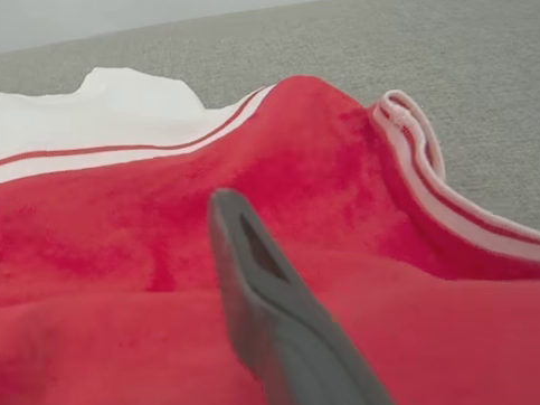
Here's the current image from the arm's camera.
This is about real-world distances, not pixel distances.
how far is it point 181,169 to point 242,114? Roughly 4.4cm in a straight line.
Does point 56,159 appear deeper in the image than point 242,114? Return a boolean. false
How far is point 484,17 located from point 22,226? It's about 29.1cm.
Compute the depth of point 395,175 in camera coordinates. Close to 20.1cm.
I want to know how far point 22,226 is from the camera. It's roughly 17.9cm from the lens.
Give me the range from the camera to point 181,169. 20.4cm from the camera.
